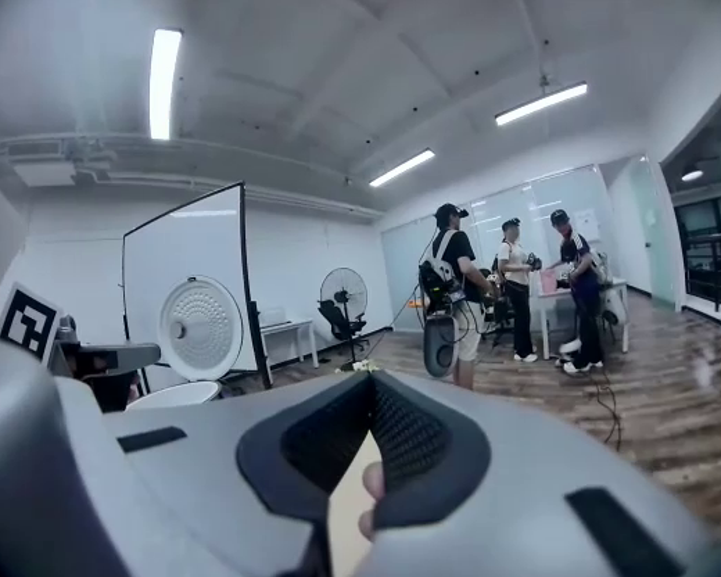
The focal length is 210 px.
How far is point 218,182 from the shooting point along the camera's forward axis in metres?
2.296

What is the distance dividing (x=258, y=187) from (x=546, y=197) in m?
4.295

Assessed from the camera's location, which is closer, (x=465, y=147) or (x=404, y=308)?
(x=465, y=147)

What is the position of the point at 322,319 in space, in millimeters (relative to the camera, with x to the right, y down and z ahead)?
(-685, 565, 3735)

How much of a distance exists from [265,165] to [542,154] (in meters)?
4.441

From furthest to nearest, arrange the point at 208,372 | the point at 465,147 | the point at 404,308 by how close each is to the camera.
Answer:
1. the point at 404,308
2. the point at 465,147
3. the point at 208,372

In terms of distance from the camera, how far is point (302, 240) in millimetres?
3661

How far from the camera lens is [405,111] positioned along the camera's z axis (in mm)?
2532

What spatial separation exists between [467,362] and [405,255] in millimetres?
3179

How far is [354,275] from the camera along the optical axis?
9.338 ft

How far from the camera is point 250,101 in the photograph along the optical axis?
1.978 metres

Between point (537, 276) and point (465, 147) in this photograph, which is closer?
point (537, 276)

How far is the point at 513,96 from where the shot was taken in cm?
182.6

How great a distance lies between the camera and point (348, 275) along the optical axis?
2844mm

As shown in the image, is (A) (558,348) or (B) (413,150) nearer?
(A) (558,348)

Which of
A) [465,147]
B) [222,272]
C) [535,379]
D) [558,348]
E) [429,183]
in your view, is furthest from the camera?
[429,183]

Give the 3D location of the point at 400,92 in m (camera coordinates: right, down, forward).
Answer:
(0.513, -2.706, 2.146)

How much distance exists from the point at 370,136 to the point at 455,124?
1462 millimetres

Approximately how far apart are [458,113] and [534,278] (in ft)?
8.679

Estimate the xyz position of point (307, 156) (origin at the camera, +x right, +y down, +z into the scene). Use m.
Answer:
(-1.004, -2.388, 3.322)

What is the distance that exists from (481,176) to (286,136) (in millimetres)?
3375

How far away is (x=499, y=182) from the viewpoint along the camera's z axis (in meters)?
2.738

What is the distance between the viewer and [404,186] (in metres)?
4.085
